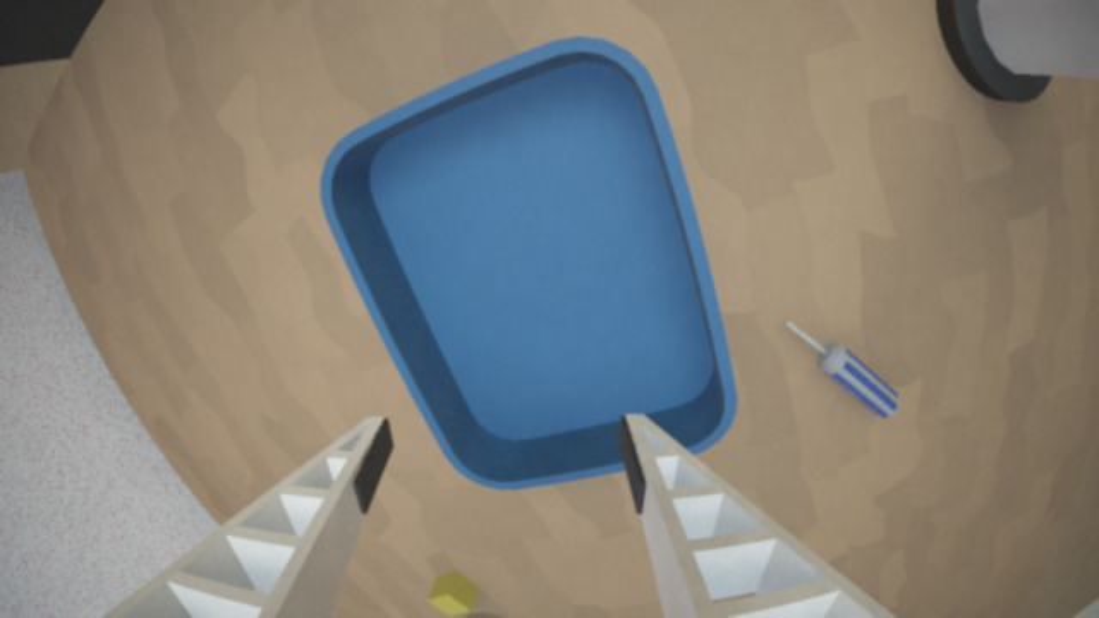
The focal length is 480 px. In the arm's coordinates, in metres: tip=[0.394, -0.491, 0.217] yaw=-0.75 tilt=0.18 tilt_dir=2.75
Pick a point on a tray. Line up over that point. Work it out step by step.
Tray: at (536, 265)
Where the gripper would land: (559, 275)
Gap right in the picture ≈ -0.012 m
Gap up in the picture ≈ 0.005 m
Picture right, in the arm's axes = (cos(yaw), sin(yaw)) = (cos(-0.75), sin(-0.75)) = (0.732, -0.682)
Picture up, in the arm's axes = (-sin(yaw), cos(yaw)) = (0.682, 0.732)
Move = gap right × picture right + gap up × picture up = -0.012 × (0.732, -0.682) + 0.005 × (0.682, 0.732) = (-0.005, 0.012) m
Goal = tip + move = (0.394, -0.491) + (-0.005, 0.012) = (0.389, -0.479) m
Distance to move = √((-0.005)² + 0.012²) = 0.013 m
Already lined up (within 0.02 m)? 0.013 < 0.02, so yes
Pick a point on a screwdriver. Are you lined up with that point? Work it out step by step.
Screwdriver: at (854, 376)
Where the gripper would land: (559, 275)
Gap right in the picture ≈ 0.168 m
Gap up in the picture ≈ -0.046 m
Picture right, in the arm's axes = (cos(yaw), sin(yaw)) = (cos(-0.75), sin(-0.75)) = (0.732, -0.682)
Picture up, in the arm's axes = (-sin(yaw), cos(yaw)) = (0.682, 0.732)
Move = gap right × picture right + gap up × picture up = 0.168 × (0.732, -0.682) + (-0.046) × (0.682, 0.732) = (0.092, -0.148) m
Goal = tip + move = (0.394, -0.491) + (0.092, -0.148) = (0.486, -0.639) m
Distance to move = √(0.092² + (-0.148)²) = 0.174 m
Lined up (within 0.02 m)? 0.174 ≥ 0.02, so no
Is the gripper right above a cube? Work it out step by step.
Cube: at (452, 593)
Where the gripper would land: (559, 275)
Gap right in the picture ≈ -0.088 m
Gap up in the picture ≈ -0.272 m
Picture right, in the arm's axes = (cos(yaw), sin(yaw)) = (cos(-0.75), sin(-0.75)) = (0.732, -0.682)
Picture up, in the arm's axes = (-sin(yaw), cos(yaw)) = (0.682, 0.732)
Move = gap right × picture right + gap up × picture up = -0.088 × (0.732, -0.682) + (-0.272) × (0.682, 0.732) = (-0.250, -0.139) m
Goal = tip + move = (0.394, -0.491) + (-0.250, -0.139) = (0.144, -0.630) m
Distance to move = √((-0.250)² + (-0.139)²) = 0.286 m
Lined up (within 0.02 m)? 0.286 ≥ 0.02, so no
